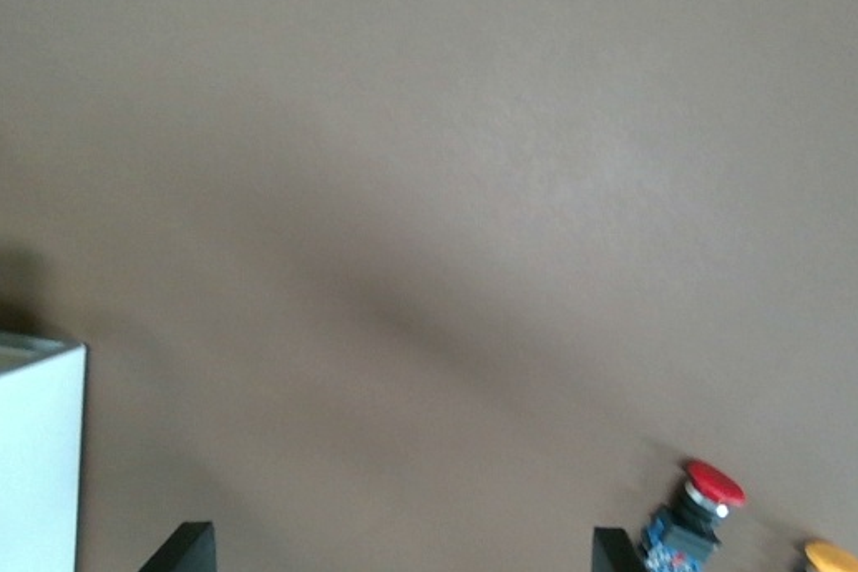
- sideways alignment to the red-capped button at (711, 481): Right by 17.8 centimeters.
- the yellow-capped button at (837, 564) sideways distance from gripper: Right by 26.2 centimeters.
- gripper advance to level with the red-capped button at (711, 481): 23.5 centimeters.
- remaining stroke from the fingertips to the yellow-capped button at (837, 564): 23.2 centimeters.
